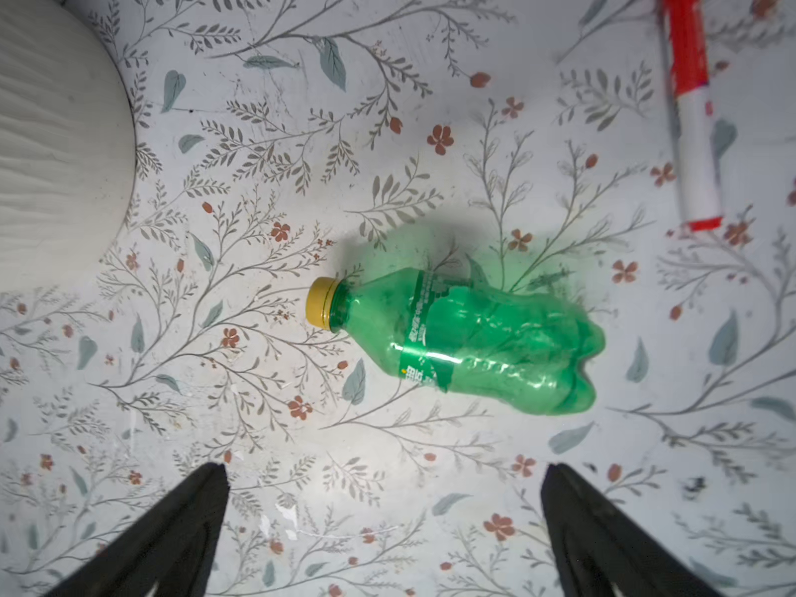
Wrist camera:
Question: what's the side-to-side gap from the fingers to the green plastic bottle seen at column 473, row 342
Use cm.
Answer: Right 4.6 centimeters.

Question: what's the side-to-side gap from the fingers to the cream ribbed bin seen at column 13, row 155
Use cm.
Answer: Left 21.3 centimeters.

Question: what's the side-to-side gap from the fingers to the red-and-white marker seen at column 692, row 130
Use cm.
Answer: Right 16.4 centimeters.

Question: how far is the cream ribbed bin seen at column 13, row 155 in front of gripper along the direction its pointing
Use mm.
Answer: 147 millimeters.

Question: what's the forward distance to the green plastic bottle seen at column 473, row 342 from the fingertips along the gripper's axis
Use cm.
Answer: 7.8 centimeters.

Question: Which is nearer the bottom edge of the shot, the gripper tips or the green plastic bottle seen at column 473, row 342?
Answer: The gripper tips.

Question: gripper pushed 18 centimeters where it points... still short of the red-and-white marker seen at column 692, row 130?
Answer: No.

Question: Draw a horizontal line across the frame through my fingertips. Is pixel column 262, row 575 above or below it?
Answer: Below.

